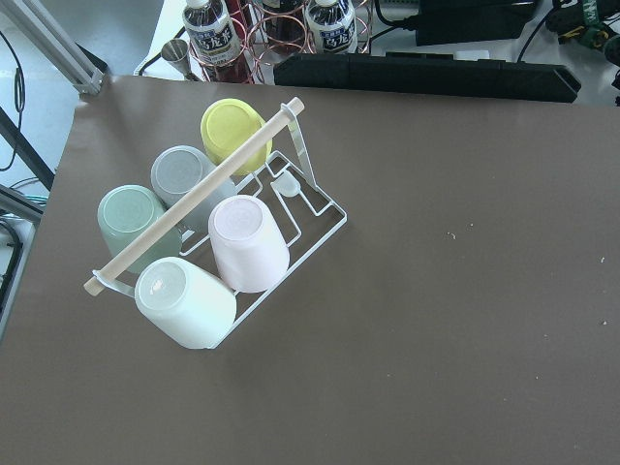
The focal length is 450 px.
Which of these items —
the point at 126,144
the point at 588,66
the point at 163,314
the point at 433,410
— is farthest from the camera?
the point at 588,66

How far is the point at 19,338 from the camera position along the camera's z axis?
0.553 metres

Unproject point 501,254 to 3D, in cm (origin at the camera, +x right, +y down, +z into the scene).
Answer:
(22.1, 2.2, 52.2)

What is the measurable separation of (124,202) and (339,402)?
30.4 cm

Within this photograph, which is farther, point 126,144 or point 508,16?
point 508,16

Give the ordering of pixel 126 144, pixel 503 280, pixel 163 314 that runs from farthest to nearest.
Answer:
pixel 126 144
pixel 503 280
pixel 163 314

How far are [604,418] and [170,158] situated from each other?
1.661 ft

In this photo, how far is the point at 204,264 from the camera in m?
0.558

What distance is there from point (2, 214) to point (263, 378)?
136.6 centimetres

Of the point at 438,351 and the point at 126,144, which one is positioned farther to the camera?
the point at 126,144

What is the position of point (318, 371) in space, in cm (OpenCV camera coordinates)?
(0.9, 15.3, 50.4)

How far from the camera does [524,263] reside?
1.691 feet

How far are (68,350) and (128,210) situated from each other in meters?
0.242

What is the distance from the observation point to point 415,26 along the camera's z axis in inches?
28.20

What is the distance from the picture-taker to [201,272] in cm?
40.6

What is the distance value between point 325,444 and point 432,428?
11.5cm

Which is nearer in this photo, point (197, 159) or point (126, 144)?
point (197, 159)

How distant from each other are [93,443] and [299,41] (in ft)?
2.021

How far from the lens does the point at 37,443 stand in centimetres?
51.2

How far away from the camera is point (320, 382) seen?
500mm

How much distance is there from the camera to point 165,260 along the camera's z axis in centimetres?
39.5

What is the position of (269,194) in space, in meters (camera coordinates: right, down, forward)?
(-0.052, -0.052, 0.577)

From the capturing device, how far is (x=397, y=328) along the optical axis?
0.509 metres
